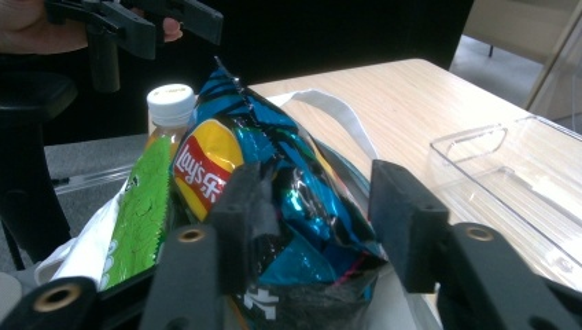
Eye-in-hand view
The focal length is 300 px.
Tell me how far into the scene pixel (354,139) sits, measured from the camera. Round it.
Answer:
32 cm
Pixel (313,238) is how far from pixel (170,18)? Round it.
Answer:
26 cm
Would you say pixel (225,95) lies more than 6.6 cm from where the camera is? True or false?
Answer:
true
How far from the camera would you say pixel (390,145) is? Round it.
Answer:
42 cm
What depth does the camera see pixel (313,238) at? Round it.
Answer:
9 cm
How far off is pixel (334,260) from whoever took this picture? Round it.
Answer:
9 cm
